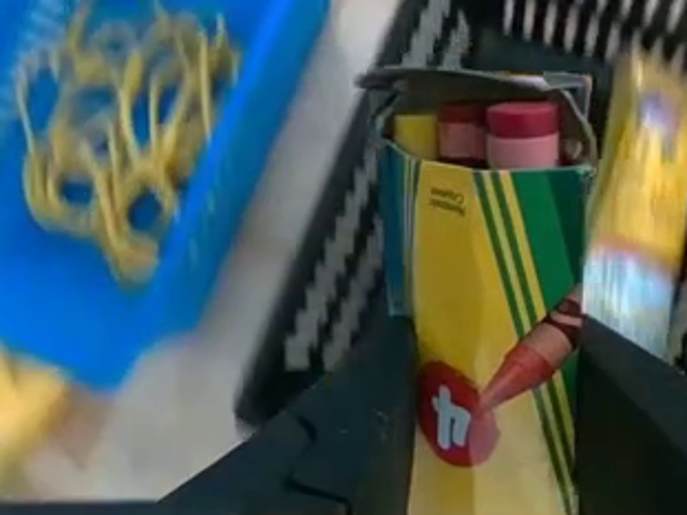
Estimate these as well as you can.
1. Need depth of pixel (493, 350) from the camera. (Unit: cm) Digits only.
9.3
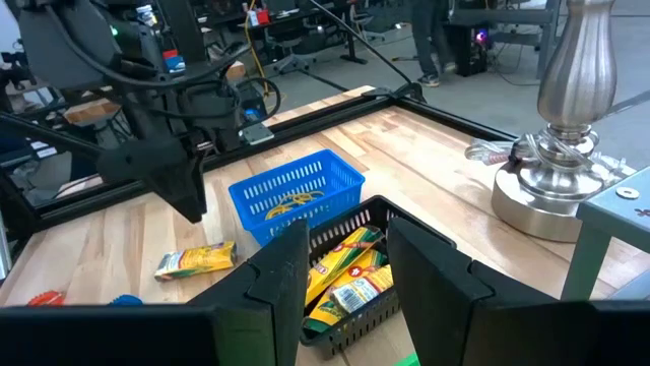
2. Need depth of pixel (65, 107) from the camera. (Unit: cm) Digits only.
142.1
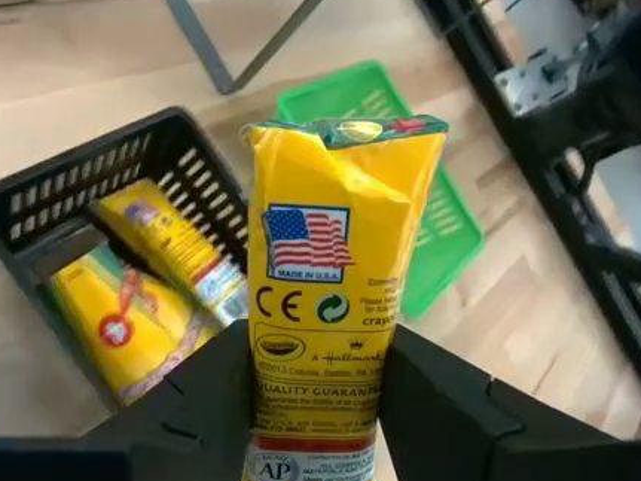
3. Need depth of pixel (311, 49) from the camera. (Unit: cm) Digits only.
39.7
